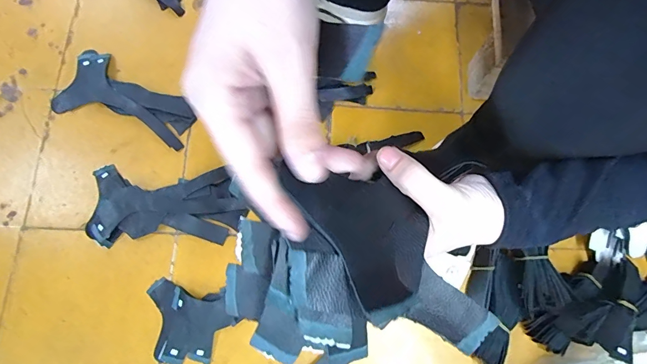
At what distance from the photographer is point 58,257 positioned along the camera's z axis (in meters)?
0.48

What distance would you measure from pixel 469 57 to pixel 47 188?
63.5 centimetres

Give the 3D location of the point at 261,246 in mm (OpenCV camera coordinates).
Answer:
(-34, 35, 205)

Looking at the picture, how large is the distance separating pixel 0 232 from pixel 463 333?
0.57 m

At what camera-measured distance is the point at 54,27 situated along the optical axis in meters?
0.56

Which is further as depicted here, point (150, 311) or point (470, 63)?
point (470, 63)

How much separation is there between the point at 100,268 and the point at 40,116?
23.9 centimetres

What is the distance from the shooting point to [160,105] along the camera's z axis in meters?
0.54

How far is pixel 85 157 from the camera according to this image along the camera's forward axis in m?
0.52

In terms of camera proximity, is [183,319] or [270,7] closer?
[270,7]

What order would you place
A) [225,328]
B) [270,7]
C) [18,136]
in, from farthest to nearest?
[18,136] → [225,328] → [270,7]

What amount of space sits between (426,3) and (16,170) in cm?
65.2

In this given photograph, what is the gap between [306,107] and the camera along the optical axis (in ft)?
0.54

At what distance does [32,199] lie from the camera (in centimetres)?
50.0

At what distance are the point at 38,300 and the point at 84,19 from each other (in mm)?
409

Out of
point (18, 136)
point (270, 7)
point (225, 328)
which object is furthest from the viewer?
point (18, 136)

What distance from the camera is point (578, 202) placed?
0.25 m

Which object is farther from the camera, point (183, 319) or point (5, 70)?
point (5, 70)

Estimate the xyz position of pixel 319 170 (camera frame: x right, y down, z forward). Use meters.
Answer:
(-0.002, -0.005, 0.172)

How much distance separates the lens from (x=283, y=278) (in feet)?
0.62

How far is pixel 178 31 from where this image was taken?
572mm

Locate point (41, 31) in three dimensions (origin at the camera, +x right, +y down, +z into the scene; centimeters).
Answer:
(-42.5, -22.7, 56.4)

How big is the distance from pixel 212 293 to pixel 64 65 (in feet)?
1.32
